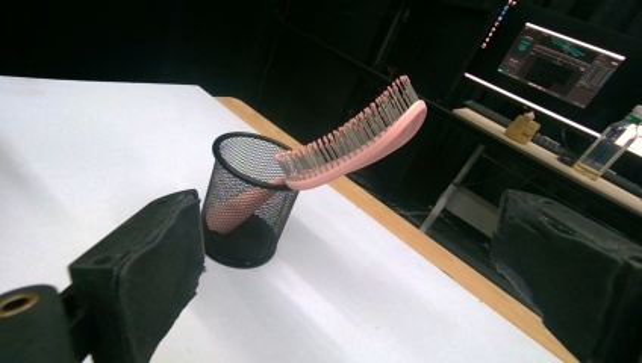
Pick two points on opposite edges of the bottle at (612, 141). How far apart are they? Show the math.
Actual size: about 8.1 cm
Opposite edges: (603, 132), (622, 151)
Size in the image = sqrt((622 - 603)^2 + (151 - 132)^2) = 27 px
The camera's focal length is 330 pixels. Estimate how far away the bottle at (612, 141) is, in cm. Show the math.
Depth = focal length * actual size / size in the image = 330 * 8.1 / 27 = 99.0 cm
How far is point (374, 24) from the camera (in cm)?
150.1
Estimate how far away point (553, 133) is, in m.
1.392
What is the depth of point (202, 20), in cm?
126.7
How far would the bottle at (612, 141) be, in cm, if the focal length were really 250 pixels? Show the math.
Depth = focal length * actual size / size in the image = 250 * 8.1 / 27 = 75.0 cm
